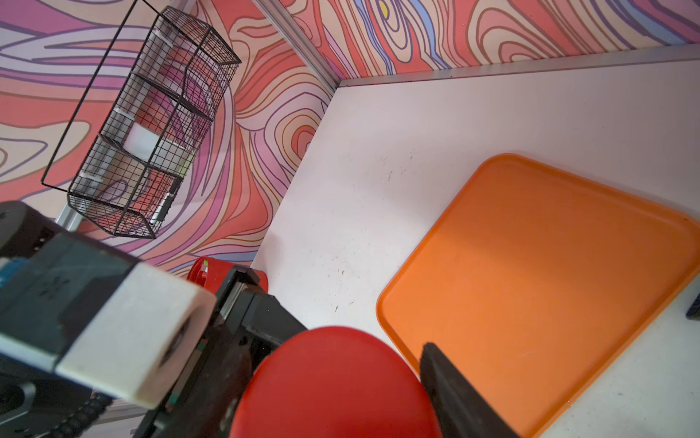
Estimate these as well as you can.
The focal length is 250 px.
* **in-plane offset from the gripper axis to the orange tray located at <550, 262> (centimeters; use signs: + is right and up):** [25.6, -8.8]
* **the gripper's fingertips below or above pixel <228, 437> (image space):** above
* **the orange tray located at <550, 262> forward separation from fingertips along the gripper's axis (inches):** 7.2
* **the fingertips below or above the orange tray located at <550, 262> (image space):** below
